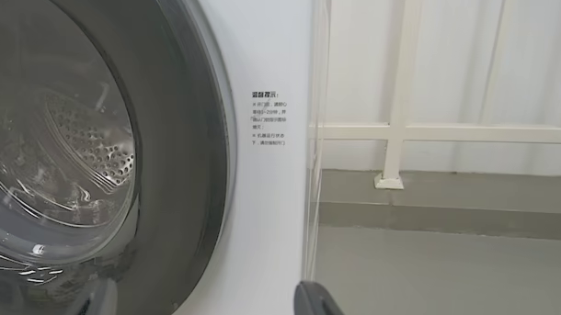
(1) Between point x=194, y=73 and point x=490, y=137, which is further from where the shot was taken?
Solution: Point x=490, y=137 is the farther one.
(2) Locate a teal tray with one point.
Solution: The camera can't see the teal tray from here.
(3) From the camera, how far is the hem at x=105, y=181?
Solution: No hem in view, so I can't say.
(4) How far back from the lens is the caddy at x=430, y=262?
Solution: I don't see the caddy anywhere in the frame.
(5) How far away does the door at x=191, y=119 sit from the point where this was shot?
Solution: I'd say 13.6 inches.
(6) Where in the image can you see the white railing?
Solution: x=521, y=135
